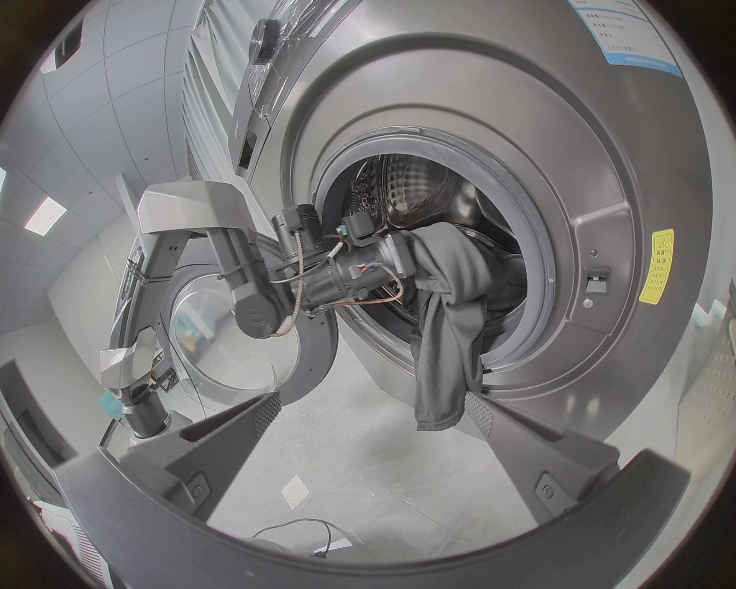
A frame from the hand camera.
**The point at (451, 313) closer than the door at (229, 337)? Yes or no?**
Yes

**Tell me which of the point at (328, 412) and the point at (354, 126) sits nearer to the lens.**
Pretty sure it's the point at (354, 126).

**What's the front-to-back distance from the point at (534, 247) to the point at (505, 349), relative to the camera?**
Close to 7.7cm.

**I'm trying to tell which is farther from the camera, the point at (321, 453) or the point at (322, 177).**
The farther one is the point at (321, 453).

